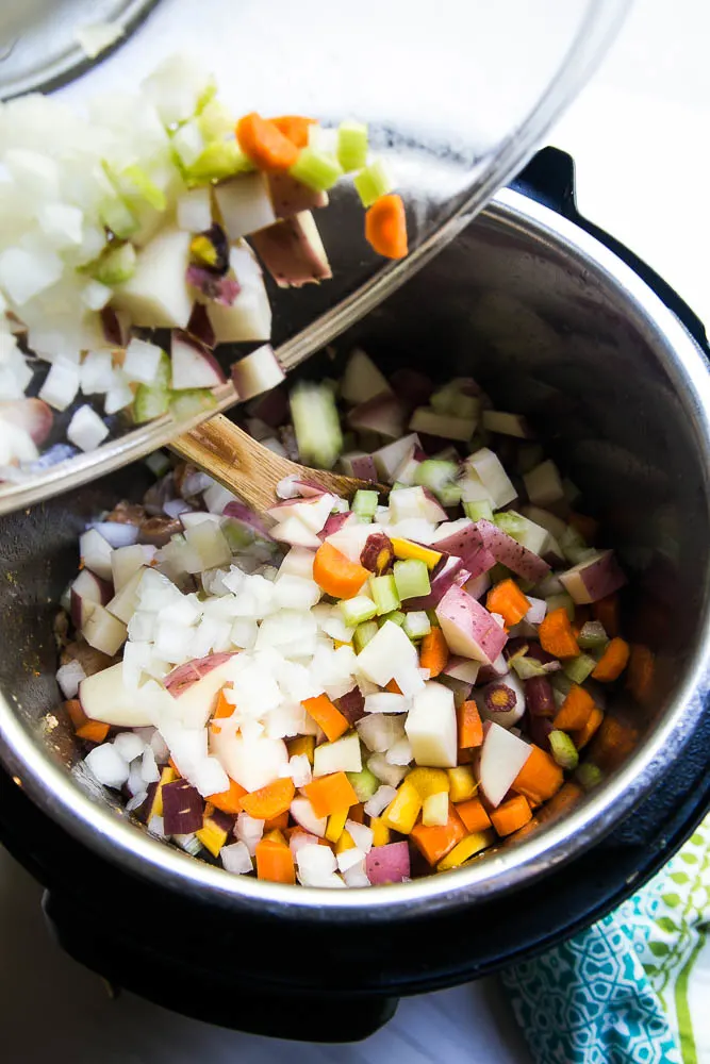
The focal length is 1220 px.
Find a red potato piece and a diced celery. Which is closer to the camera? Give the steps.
Red potato piece: pixel (293, 251), depth: about 32.6 cm
Diced celery: pixel (316, 424), depth: about 46.0 cm
Depths: 32.6 < 46.0
Closer to the camera: red potato piece
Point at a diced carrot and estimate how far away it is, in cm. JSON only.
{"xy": [438, 837], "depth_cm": 39.6}
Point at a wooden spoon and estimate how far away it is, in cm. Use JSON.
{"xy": [253, 465], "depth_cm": 42.8}
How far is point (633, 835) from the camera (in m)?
0.360
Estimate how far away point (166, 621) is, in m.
0.415
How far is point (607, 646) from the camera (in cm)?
42.6
